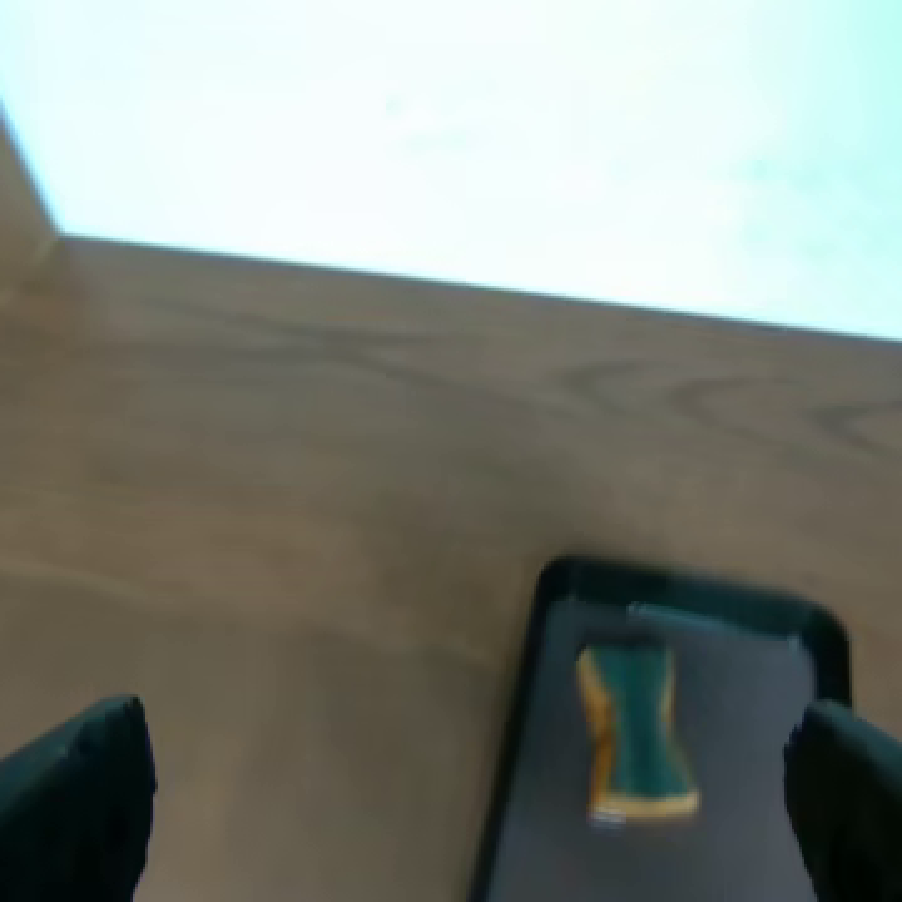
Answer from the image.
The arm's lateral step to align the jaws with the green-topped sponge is 90mm right.
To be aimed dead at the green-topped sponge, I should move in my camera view down.
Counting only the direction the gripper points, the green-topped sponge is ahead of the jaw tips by 238mm.
